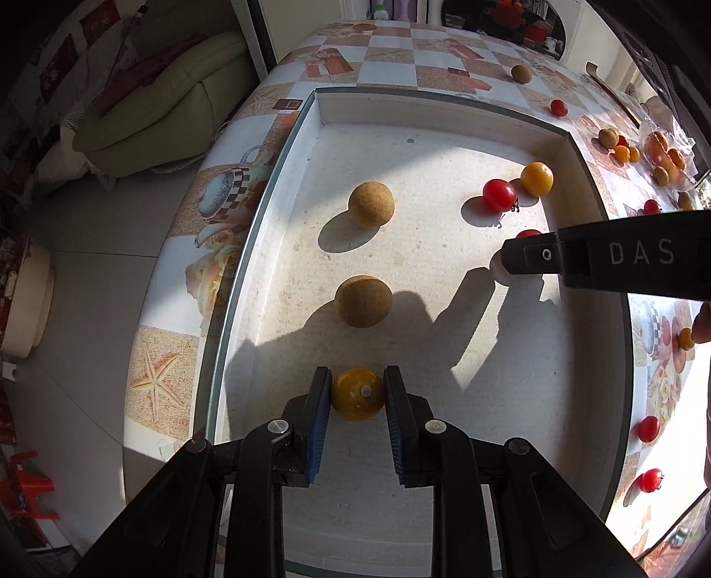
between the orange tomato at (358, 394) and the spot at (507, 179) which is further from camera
Farther: the spot at (507, 179)
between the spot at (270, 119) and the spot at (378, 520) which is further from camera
Farther: the spot at (270, 119)
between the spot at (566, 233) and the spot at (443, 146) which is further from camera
Farther: the spot at (443, 146)
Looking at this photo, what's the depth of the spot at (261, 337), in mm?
142 millimetres, roughly.
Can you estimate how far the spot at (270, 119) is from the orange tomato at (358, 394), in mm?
My estimate is 234 millimetres.
